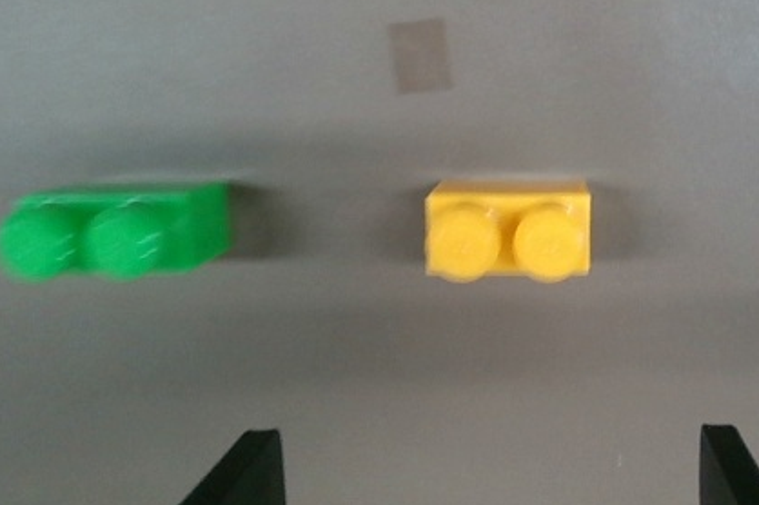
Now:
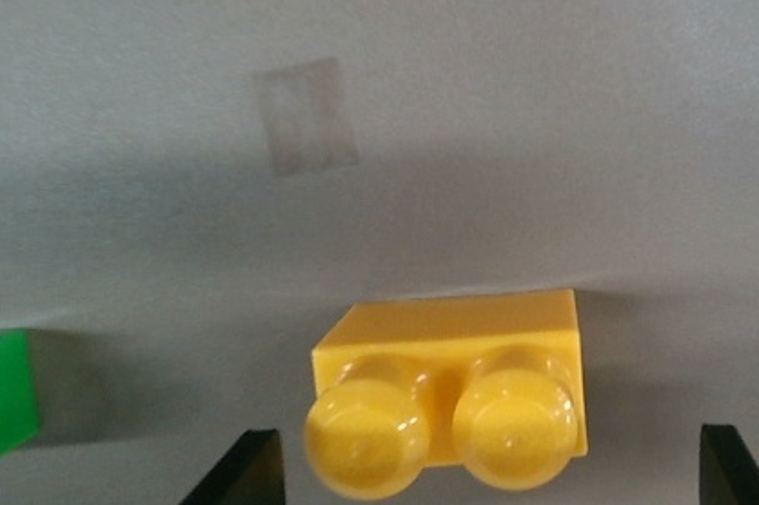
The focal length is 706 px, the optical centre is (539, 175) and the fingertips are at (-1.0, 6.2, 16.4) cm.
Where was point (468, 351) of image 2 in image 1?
[523, 202]
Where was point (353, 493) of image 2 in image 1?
[450, 277]
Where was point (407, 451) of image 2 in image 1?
[485, 252]
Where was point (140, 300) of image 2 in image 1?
[302, 167]
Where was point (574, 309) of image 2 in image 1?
[586, 189]
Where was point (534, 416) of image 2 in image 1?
[560, 236]
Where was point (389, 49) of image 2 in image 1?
[477, 16]
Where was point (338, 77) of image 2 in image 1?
[443, 31]
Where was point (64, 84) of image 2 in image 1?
[260, 22]
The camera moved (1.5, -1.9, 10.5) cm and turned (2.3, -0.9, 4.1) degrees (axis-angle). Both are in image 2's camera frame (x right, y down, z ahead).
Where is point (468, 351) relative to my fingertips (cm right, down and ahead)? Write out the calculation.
In image 1: (523, 202)
Lens distortion: small
Corrected for the turn = (523, 202) rotated by (-2.3, 0.9, -4.1) degrees = (537, 231)
Parallax in y = 231 - 351 = -120 px
Pixels from centre = 231 - 175 = 56 px
Depth = (focal length * move down - pixels from centre * move ahead) / parallax = (706 * (-1.9) - 56 * 10.5) / (-120) = (-1341.4 - 588) / (-120) = -1929.4 / (-120) = 16.1 cm
Right of the camera = (x - centre x) * depth / focal length = (468 - 539) * 16.1 / 706 = -1.6 cm
Down from the camera = (y - centre y) * depth / focal length = (351 - 175) * 16.1 / 706 = 4.0 cm
Offset = (right, down, depth) - fingertips = (-1.6, 4.0, 16.1) - (-1.0, 6.2, 16.4) = (-0.6, -2.2, -0.3) cm
Between the fingers? no
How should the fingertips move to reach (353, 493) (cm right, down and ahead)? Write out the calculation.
In image 1: (450, 277)
Lens distortion: small
Corrected for the turn = (450, 277) rotated by (-2.3, 0.9, -4.1) degrees = (469, 312)
Parallax in y = 312 - 493 = -181 px
Pixels from centre = 312 - 175 = 137 px
Depth = (focal length * move down - pixels from centre * move ahead) / parallax = (706 * (-1.9) - 137 * 10.5) / (-181) = (-1341.4 - 1438.5) / (-181) = -2779.9 / (-181) = 15.4 cm
Right of the camera = (x - centre x) * depth / focal length = (353 - 539) * 15.4 / 706 = -4.1 cm
Down from the camera = (y - centre y) * depth / focal length = (493 - 175) * 15.4 / 706 = 6.9 cm
Offset = (right, down, depth) - fingertips = (-4.1, 6.9, 15.4) - (-1.0, 6.2, 16.4) = (-3.1, 0.7, -1.0) cm
Between the fingers? maybe
